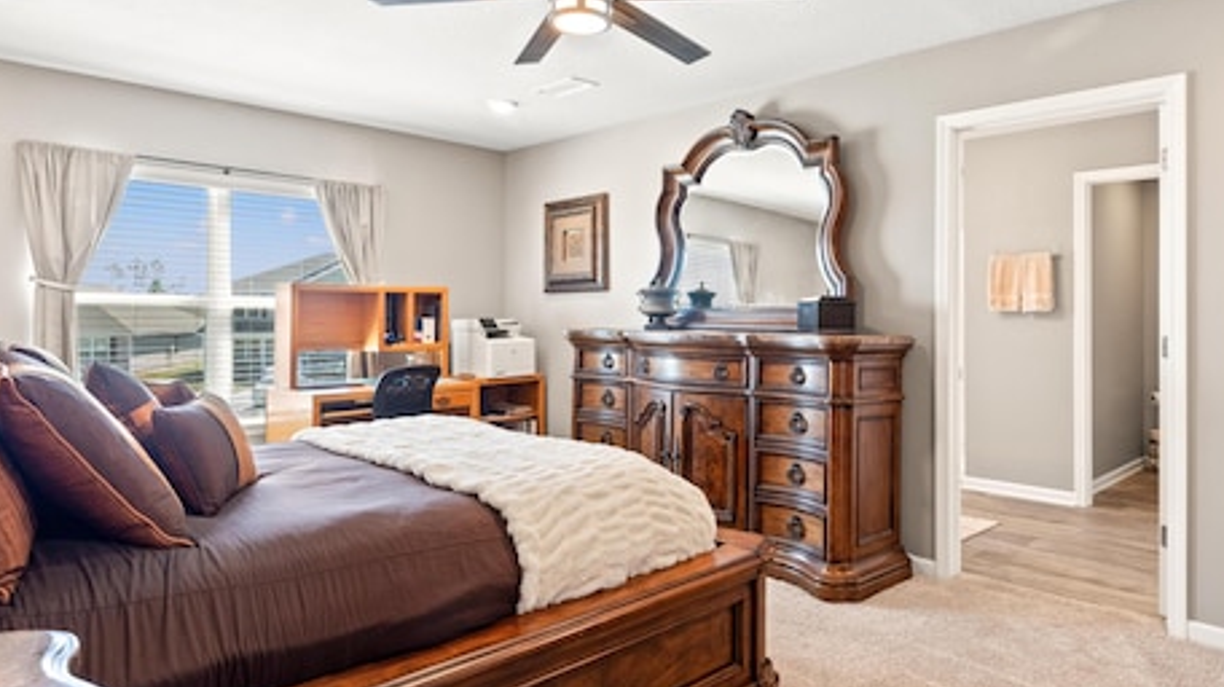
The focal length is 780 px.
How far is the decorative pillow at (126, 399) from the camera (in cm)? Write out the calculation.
Edge pixels: (87, 366), (152, 427)
Physical size ≈ 22.3 cm
Size in the image = √((152 − 87)² + (427 − 366)²) = 89 px
Depth = focal length × physical size ÷ size in the image = 780 × 22.3 ÷ 89 = 195.4 cm
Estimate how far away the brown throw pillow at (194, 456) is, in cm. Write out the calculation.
Edge pixels: (159, 404), (226, 505)
Physical size ≈ 28.6 cm
Size in the image = √((226 − 159)² + (505 − 404)²) = 121 px
Depth = focal length × physical size ÷ size in the image = 780 × 28.6 ÷ 121 = 184.4 cm
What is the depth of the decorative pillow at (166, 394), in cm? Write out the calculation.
Edge pixels: (151, 393), (195, 392)
Physical size ≈ 13.1 cm
Size in the image = √((195 − 151)² + (393 − 392)²) = 44 px
Depth = focal length × physical size ÷ size in the image = 780 × 13.1 ÷ 44 = 232.2 cm
